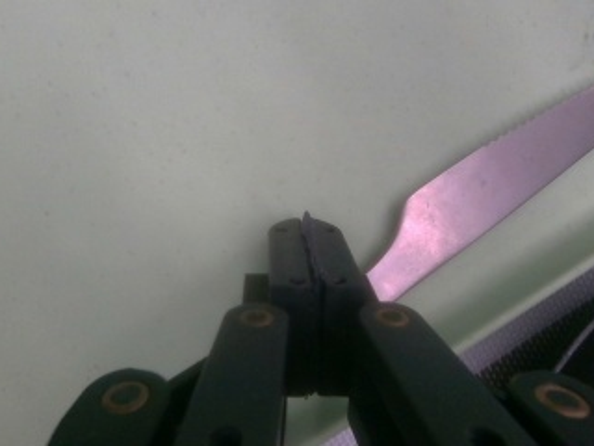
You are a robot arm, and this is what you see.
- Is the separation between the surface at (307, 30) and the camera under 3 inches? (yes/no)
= No
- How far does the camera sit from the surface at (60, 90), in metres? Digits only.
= 0.102
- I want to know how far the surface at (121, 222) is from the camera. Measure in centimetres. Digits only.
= 10.6
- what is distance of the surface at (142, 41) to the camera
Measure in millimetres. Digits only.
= 105
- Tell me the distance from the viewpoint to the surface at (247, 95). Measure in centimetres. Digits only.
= 11.0
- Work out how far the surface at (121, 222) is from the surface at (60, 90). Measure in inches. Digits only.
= 1.5
